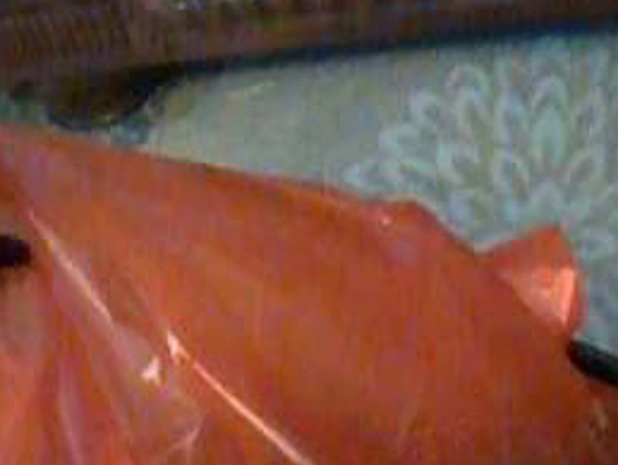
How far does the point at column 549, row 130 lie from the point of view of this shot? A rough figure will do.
30 in

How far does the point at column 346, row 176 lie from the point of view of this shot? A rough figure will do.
32 in

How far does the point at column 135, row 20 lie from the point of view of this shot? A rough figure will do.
33 in

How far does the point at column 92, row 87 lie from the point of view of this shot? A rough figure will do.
37 in

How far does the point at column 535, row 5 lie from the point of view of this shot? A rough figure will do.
29 in

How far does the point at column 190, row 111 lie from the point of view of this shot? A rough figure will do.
38 in

